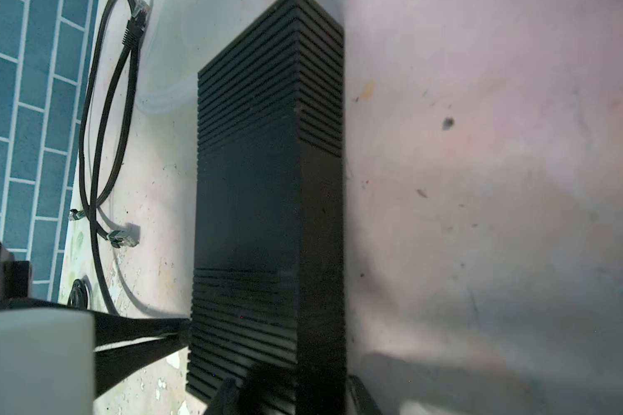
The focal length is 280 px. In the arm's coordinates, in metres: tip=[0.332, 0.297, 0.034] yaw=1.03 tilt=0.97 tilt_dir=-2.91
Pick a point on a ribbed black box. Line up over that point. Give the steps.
Ribbed black box: pixel (267, 297)
Spot straight below the gripper: (283, 392)
Gap right in the picture ≈ -0.001 m
Gap up in the picture ≈ 0.029 m
Picture right, in the arm's axes = (cos(yaw), sin(yaw)) = (cos(1.03), sin(1.03)) = (0.515, 0.857)
Picture up, in the arm's axes = (-sin(yaw), cos(yaw)) = (-0.857, 0.515)
Move = gap right · picture right + gap up · picture up = -0.001 · (0.515, 0.857) + 0.029 · (-0.857, 0.515) = (-0.025, 0.014) m
New position = tip + move = (0.332, 0.297) + (-0.025, 0.014) = (0.307, 0.311) m
Distance to move = √((-0.025)² + 0.014²) = 0.029 m
Lined up to begin with (within 0.02 m)? 0.029 ≥ 0.02, so no
